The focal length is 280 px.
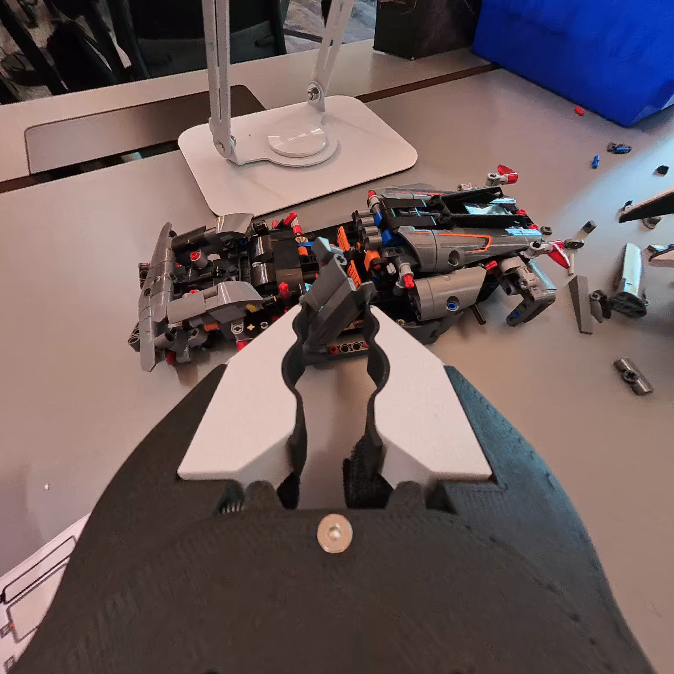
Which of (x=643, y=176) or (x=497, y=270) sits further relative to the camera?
(x=643, y=176)

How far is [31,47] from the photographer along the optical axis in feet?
3.776

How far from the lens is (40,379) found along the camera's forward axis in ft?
0.591

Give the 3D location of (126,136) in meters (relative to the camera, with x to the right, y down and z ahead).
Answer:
(-0.232, -0.221, 0.311)

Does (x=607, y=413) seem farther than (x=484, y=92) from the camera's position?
No

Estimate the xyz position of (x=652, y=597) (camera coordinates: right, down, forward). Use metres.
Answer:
(0.155, 0.128, 0.139)

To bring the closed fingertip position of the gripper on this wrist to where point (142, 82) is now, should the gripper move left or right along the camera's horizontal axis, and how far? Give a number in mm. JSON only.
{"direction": "left", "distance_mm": 255}

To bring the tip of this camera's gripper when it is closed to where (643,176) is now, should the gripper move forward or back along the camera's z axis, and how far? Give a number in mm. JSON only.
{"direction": "forward", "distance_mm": 153}

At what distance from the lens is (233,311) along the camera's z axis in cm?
16.2

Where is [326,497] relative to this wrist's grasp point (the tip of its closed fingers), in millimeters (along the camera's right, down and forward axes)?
(-6, 104, 3)

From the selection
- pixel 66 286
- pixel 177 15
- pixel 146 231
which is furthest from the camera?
pixel 177 15

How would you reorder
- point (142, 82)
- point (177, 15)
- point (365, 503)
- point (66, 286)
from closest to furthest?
point (365, 503) → point (66, 286) → point (142, 82) → point (177, 15)

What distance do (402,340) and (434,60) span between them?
1.798 feet

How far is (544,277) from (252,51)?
3.931 ft

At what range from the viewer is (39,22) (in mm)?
2086

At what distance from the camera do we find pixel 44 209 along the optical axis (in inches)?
10.00

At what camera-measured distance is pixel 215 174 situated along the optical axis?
0.914ft

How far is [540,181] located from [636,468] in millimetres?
275

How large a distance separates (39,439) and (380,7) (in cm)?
62.4

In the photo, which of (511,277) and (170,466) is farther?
(511,277)

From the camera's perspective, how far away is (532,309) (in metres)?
0.188

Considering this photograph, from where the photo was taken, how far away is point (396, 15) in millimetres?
401

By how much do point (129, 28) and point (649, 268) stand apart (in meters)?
1.194

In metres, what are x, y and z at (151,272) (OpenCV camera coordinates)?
(-0.121, -0.042, 0.184)

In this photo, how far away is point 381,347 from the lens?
0.101 metres

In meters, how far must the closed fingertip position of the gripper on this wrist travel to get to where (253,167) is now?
0.222

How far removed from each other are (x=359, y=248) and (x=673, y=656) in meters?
0.251
